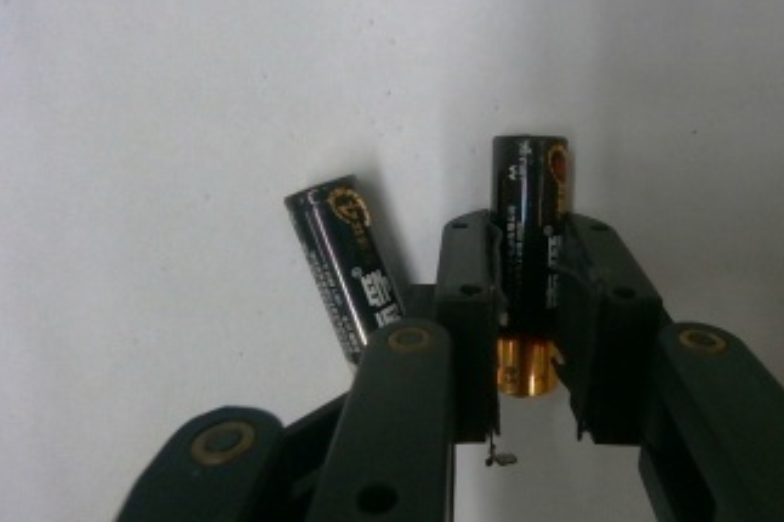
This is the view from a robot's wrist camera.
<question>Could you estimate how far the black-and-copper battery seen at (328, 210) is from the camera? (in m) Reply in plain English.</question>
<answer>It's about 0.10 m away.</answer>
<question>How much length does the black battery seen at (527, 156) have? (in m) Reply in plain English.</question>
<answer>0.03 m.</answer>
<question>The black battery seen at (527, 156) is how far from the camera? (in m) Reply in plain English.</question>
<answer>That's 0.09 m.</answer>
